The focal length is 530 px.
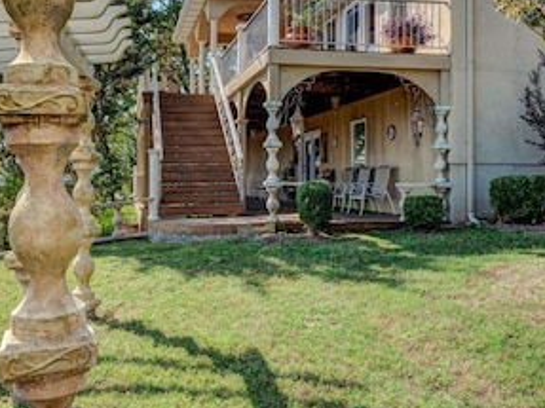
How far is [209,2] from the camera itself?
15.1m

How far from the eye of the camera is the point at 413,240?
8991 millimetres

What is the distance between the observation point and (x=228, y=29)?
18.8m

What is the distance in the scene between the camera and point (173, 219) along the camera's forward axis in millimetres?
10537

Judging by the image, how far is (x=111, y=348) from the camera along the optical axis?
4397 millimetres

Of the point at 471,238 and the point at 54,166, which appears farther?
the point at 471,238

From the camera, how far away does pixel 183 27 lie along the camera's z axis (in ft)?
59.0

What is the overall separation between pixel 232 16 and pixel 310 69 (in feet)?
29.0

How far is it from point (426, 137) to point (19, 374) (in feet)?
35.8

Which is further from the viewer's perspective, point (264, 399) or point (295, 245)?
point (295, 245)

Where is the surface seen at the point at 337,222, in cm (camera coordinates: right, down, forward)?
(117, 32, 1047)

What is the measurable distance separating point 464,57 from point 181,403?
30.8 feet

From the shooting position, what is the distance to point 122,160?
2732 centimetres

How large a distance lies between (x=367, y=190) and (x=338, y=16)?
13.7ft

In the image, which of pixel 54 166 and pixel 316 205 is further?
pixel 316 205

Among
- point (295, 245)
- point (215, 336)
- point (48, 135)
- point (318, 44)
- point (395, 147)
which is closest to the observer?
point (48, 135)

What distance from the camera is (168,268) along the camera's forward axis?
720cm

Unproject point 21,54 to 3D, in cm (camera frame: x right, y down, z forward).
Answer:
(-75, -45, 150)

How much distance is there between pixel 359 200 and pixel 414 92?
2.73m

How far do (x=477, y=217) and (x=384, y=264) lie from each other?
4.53 metres

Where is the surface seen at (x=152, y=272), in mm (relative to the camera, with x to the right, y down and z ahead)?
(-1605, 880, 7010)

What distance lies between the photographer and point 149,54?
18.3 m

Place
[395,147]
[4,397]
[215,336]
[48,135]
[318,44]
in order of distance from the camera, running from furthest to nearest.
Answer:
1. [395,147]
2. [318,44]
3. [215,336]
4. [4,397]
5. [48,135]
